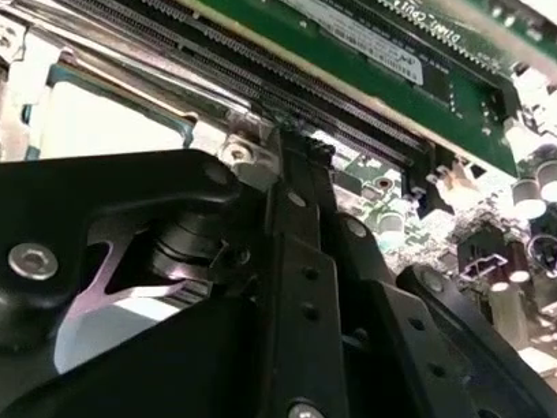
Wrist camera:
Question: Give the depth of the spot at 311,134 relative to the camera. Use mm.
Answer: Roughly 153 millimetres.

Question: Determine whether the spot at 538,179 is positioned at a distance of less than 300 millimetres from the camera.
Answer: yes

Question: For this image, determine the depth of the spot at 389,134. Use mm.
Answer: Roughly 149 millimetres from the viewpoint.

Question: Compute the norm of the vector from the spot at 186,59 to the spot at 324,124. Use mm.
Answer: Best guess: 41 millimetres.

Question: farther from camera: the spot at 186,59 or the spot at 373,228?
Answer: It would be the spot at 373,228.

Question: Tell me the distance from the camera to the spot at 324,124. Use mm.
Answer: The spot at 324,124 sits about 148 millimetres away.

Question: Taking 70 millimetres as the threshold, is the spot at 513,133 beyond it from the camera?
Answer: yes

